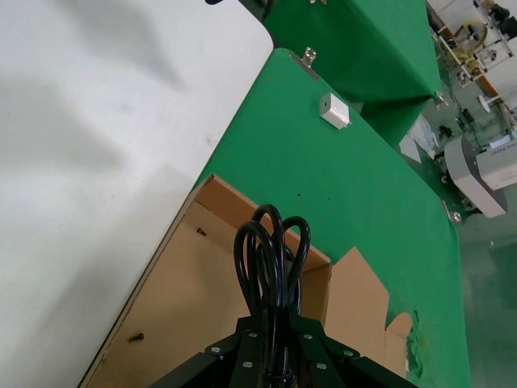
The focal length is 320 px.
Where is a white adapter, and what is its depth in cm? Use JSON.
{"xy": [335, 110], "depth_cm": 57.0}
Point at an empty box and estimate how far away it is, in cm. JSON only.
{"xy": [178, 300], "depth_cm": 29.6}
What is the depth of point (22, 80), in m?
0.289
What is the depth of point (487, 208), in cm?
279.4
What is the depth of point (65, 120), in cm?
29.9
